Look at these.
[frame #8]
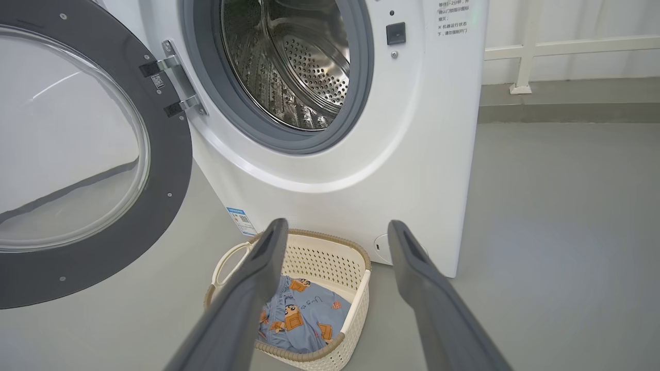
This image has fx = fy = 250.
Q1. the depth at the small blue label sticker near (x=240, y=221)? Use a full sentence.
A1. The range from the camera to the small blue label sticker near (x=240, y=221) is 27.6 inches.

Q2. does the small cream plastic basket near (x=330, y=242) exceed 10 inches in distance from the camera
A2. Yep.

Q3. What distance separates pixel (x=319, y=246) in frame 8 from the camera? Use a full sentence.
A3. The z-distance from the camera to pixel (x=319, y=246) in frame 8 is 21.0 inches.

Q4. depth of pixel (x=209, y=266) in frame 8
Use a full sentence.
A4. Looking through the camera, pixel (x=209, y=266) in frame 8 is about 26.9 inches away.

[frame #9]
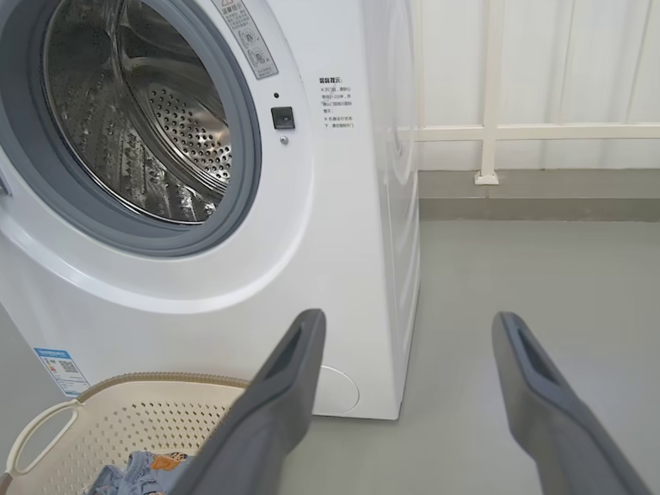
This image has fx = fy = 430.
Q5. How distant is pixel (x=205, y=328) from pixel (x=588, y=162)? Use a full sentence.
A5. A string stretched from pixel (x=588, y=162) to pixel (x=205, y=328) would measure 42.8 inches.

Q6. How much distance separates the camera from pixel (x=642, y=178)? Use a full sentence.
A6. Relative to the camera, pixel (x=642, y=178) sits at a depth of 40.9 inches.

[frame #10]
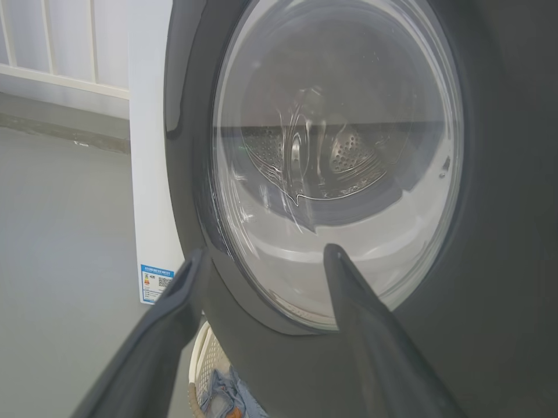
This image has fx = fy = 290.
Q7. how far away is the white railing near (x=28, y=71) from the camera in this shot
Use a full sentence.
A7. The range from the camera to the white railing near (x=28, y=71) is 41.7 inches.

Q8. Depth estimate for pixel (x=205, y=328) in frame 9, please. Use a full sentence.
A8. Relative to the camera, pixel (x=205, y=328) in frame 9 sits at a depth of 23.0 inches.

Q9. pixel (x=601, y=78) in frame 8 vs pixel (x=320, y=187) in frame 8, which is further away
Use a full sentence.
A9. Of the two, pixel (x=601, y=78) in frame 8 and pixel (x=320, y=187) in frame 8, the farther is pixel (x=601, y=78) in frame 8.

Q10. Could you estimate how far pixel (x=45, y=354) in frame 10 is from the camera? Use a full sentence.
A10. From the lens, pixel (x=45, y=354) in frame 10 is about 19.2 inches away.

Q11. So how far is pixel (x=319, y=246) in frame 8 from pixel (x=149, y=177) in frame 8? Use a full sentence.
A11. In the real scene, pixel (x=319, y=246) in frame 8 and pixel (x=149, y=177) in frame 8 are separated by 13.3 inches, point to point.

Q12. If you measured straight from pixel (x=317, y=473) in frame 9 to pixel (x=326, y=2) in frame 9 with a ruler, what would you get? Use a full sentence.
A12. A string stretched from pixel (x=317, y=473) in frame 9 to pixel (x=326, y=2) in frame 9 would measure 21.3 inches.

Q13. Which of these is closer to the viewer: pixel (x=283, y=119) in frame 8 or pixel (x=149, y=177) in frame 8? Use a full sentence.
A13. Checking pixel (x=283, y=119) in frame 8 against pixel (x=149, y=177) in frame 8, the one with less depth is pixel (x=149, y=177) in frame 8.

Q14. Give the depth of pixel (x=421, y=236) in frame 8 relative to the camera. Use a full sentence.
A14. From the look of it, pixel (x=421, y=236) in frame 8 is 17.1 inches from the camera.

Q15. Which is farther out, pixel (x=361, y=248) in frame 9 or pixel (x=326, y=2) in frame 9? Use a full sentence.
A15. Of pixel (x=361, y=248) in frame 9 and pixel (x=326, y=2) in frame 9, the one with the larger depth is pixel (x=361, y=248) in frame 9.

